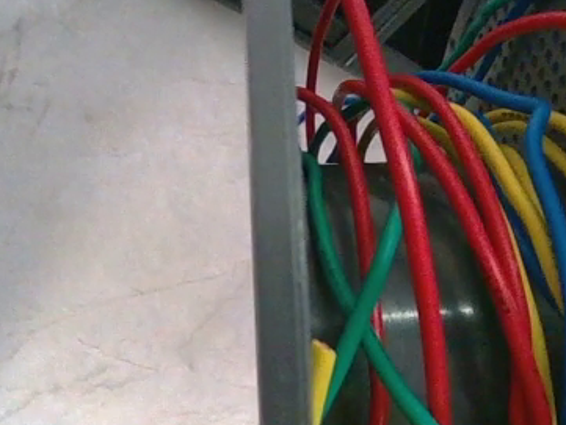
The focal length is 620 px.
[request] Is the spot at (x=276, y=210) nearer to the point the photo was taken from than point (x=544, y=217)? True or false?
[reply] true
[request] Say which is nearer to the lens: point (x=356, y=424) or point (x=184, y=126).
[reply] point (x=356, y=424)
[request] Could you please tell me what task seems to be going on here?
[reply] Possibly wiring or cable handling
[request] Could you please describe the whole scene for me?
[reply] A pale, veined surface fills the left side, and a grey upright strip divides it from a crowded area on the right. There, red, green, yellow and blue wires loop and cross in front of a dark, shiny, rounded surface. A perforated grey panel is partly visible behind them at the upper right.
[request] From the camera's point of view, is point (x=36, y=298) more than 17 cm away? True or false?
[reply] true
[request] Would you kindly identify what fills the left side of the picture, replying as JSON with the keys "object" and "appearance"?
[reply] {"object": "flat surface", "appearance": "pale, with faint marble-like veins"}
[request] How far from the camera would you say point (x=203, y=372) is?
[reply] 39.3 cm
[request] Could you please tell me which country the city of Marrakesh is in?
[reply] Marrakesh is in Morocco.
